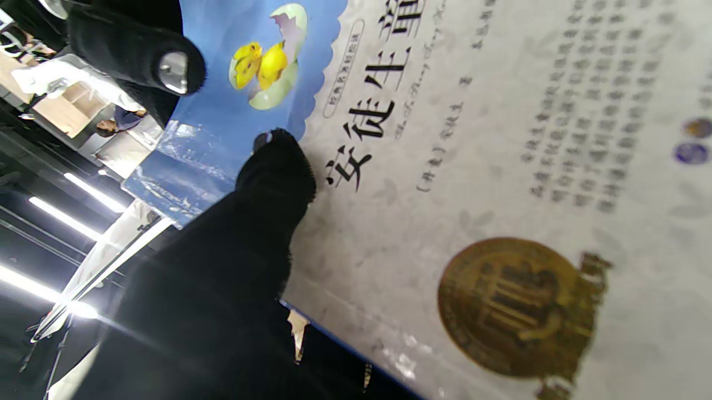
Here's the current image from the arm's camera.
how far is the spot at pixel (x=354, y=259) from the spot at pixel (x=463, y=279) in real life Just about 30 mm.
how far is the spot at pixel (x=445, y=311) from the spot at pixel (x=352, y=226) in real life Just about 35 mm.
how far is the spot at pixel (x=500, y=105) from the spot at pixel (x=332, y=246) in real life Just about 59 mm.
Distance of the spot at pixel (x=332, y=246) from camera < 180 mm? yep
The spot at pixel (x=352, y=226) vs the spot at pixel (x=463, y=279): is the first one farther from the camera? yep
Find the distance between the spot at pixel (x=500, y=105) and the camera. About 74 mm.
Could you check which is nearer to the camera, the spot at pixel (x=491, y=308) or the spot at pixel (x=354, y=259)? I'd say the spot at pixel (x=491, y=308).
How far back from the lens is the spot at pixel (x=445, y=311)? 71 mm.
